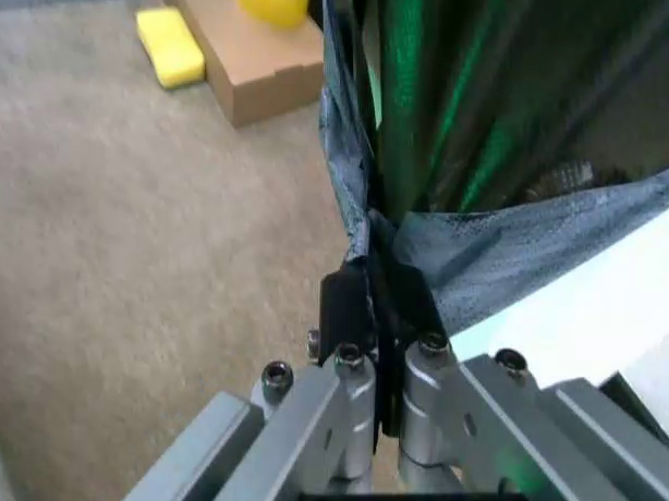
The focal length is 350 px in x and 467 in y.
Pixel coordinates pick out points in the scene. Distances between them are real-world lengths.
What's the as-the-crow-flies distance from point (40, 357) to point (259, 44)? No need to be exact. Estimated: 40 cm.
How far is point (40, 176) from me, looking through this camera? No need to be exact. 39 cm.
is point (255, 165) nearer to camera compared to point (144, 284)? no
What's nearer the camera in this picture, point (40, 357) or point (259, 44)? Point (40, 357) is in front.
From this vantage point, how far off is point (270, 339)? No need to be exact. Approximately 38 cm.
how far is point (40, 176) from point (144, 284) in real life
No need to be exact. About 16 cm.
